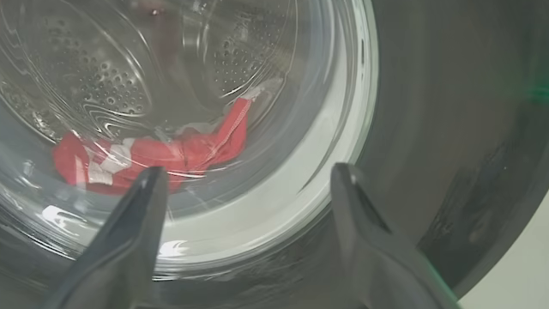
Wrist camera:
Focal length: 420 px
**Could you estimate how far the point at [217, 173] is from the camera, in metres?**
0.383 metres

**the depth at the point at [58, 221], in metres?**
0.348 metres

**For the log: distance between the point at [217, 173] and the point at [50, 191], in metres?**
0.142 metres

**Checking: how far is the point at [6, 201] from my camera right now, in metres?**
0.326 metres

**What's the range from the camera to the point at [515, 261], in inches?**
30.3 inches

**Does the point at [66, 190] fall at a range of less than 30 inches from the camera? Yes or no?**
yes

